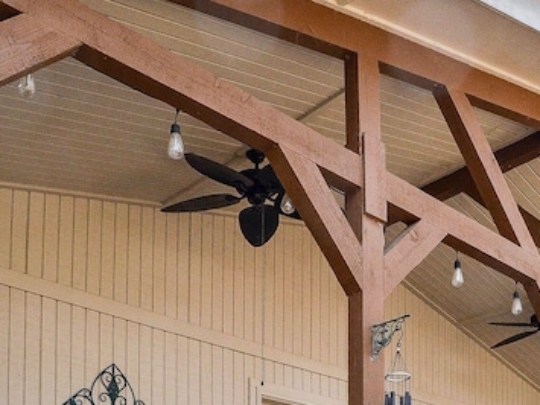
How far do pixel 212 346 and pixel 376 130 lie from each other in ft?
10.9

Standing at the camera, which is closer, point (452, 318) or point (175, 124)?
point (175, 124)

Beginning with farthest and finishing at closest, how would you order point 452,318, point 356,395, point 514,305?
point 452,318 → point 514,305 → point 356,395

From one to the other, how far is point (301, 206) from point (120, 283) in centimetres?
299

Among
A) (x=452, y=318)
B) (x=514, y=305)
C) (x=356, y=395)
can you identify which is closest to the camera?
(x=356, y=395)

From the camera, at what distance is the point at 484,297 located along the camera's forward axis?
11.3 metres

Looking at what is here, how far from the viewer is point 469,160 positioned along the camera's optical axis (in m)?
7.40

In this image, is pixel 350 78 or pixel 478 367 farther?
pixel 478 367

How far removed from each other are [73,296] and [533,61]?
344 centimetres

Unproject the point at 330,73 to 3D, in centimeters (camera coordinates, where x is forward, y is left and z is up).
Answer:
(734, -36, 76)

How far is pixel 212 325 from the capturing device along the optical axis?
373 inches

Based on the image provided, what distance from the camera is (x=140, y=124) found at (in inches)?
303

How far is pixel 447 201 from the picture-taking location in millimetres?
9976

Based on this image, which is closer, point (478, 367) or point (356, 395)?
point (356, 395)

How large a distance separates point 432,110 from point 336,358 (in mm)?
3080

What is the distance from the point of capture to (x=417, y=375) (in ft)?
36.9

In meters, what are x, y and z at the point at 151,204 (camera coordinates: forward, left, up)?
(9.17, 0.87, -0.02)

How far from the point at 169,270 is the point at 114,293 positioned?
57 cm

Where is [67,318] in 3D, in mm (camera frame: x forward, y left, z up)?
(8452, 1364, -786)

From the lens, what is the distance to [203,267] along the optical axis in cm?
950

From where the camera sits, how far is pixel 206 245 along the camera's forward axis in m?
9.59

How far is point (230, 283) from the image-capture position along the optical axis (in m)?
9.70

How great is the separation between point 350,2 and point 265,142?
96 centimetres
